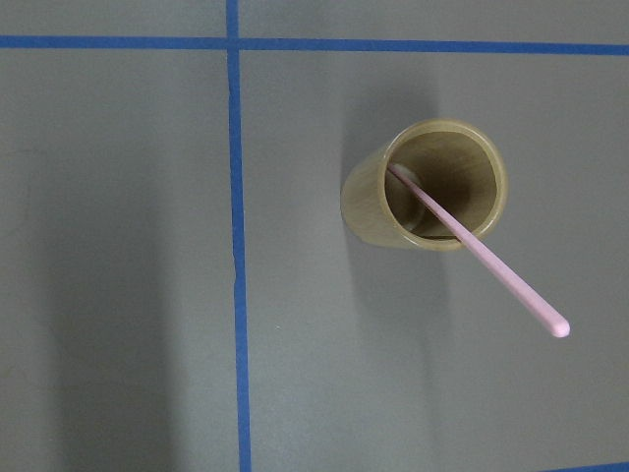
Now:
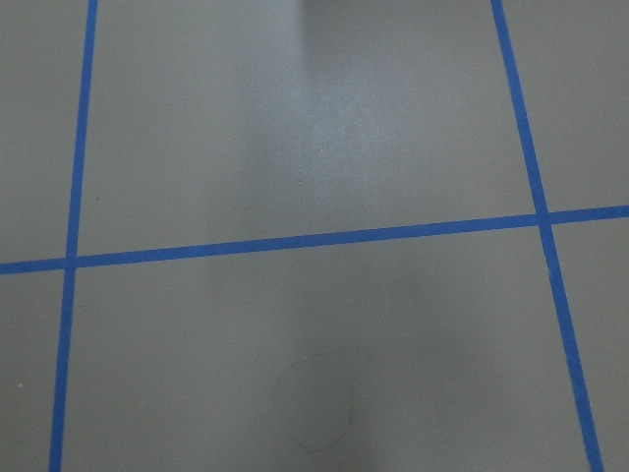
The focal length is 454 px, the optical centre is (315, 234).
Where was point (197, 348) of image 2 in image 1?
out of view
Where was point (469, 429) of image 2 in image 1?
[136, 227]
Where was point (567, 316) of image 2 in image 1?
[238, 136]
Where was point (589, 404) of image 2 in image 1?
[243, 211]
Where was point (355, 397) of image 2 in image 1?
[32, 196]
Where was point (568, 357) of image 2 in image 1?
[233, 171]
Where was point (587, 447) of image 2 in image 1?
[235, 245]
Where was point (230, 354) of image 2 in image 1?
out of view
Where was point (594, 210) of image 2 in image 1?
[281, 40]
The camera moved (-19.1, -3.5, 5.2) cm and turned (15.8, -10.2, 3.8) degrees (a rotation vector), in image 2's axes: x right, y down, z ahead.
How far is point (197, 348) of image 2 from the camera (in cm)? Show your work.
Same point in image 1: out of view, so can't triangulate
Estimated depth ~ 36.5 cm
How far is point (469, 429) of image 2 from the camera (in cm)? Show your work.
Same point in image 1: (136, 227)
Lens distortion: small
Corrected for the turn = (136, 227) rotated by (-15.8, 10.2, -3.8) degrees = (224, 361)
Shift in x = 224 - 469 = -245 px
Pixels from centre = 224 - 315 = -91 px
Depth = (focal length * move right - pixels from centre * move ahead) / shift = (454 * (-19.1) - (-91) * 5.2) / (-245) = (-8671.4 - (-473.2)) / (-245) = -8198.2 / (-245) = 33.5 cm
